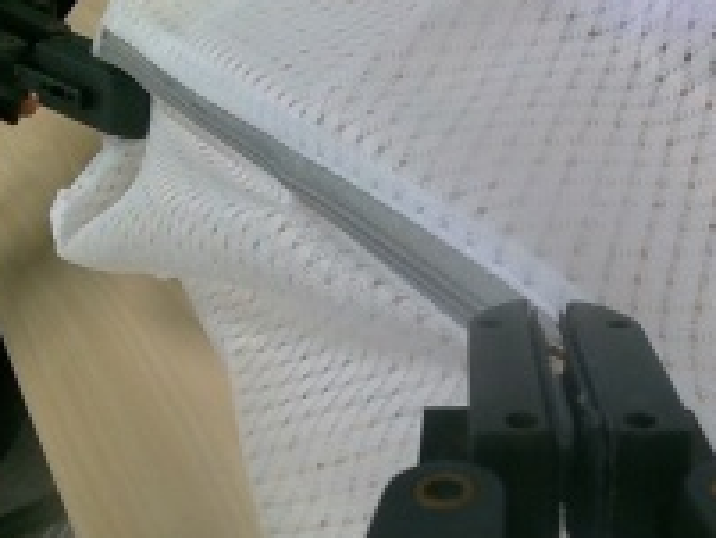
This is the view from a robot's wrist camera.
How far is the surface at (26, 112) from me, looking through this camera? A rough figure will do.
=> approx. 32cm
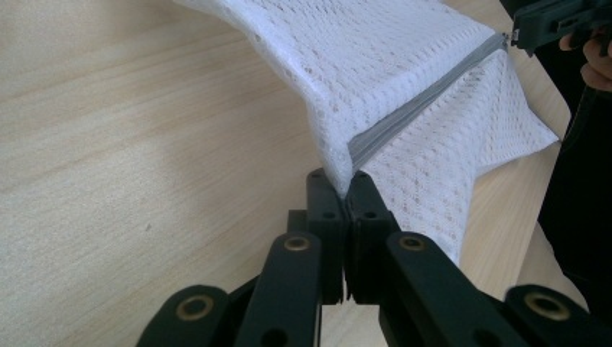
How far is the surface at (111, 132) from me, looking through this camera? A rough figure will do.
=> approx. 11cm
